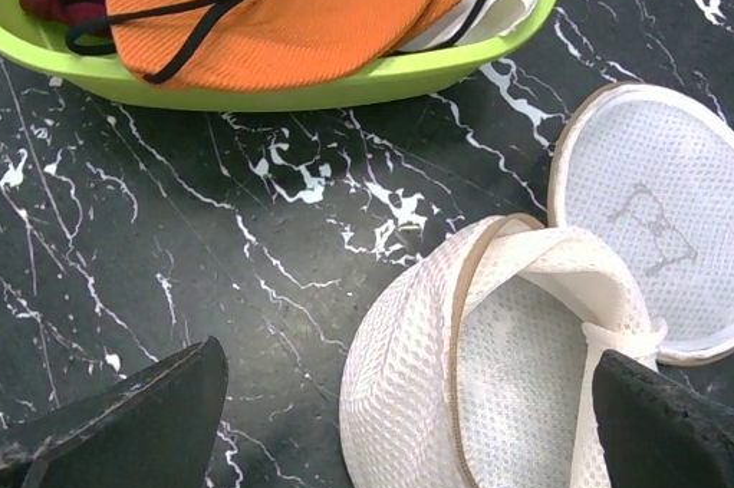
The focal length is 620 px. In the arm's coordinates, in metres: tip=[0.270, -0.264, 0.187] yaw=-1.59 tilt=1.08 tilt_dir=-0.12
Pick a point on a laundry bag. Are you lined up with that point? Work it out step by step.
Laundry bag: pixel (494, 322)
Where the gripper would land if lowered vertically: (351, 388)
Offset right in the picture: about 0.076 m
Offset up in the picture: about 0.035 m
Picture right, in the arm's axes = (cos(yaw), sin(yaw)) = (cos(-1.59), sin(-1.59)) = (-0.019, -1.000)
Picture up, in the arm's axes = (-sin(yaw), cos(yaw)) = (1.000, -0.019)
Move = offset right * picture right + offset up * picture up = 0.076 * (-0.019, -1.000) + 0.035 * (1.000, -0.019) = (0.034, -0.077) m
New position = tip + move = (0.270, -0.264) + (0.034, -0.077) = (0.304, -0.341) m
Length of the move = sqrt(0.034^2 + (-0.077)^2) = 0.084 m
Lined up (within 0.02 m)? 0.084 >= 0.02, so no
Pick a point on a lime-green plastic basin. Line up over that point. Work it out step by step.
Lime-green plastic basin: pixel (5, 27)
Where the gripper would land if lowered vertically: (351, 388)
Offset right in the picture: about -0.154 m
Offset up in the picture: about 0.146 m
Picture right, in the arm's axes = (cos(yaw), sin(yaw)) = (cos(-1.59), sin(-1.59)) = (-0.019, -1.000)
Picture up, in the arm's axes = (-sin(yaw), cos(yaw)) = (1.000, -0.019)
Move = offset right * picture right + offset up * picture up = -0.154 * (-0.019, -1.000) + 0.146 * (1.000, -0.019) = (0.149, 0.151) m
New position = tip + move = (0.270, -0.264) + (0.149, 0.151) = (0.419, -0.113) m
Length of the move = sqrt(0.149^2 + 0.151^2) = 0.212 m
Lined up before moving (within 0.02 m)? 0.212 >= 0.02, so no
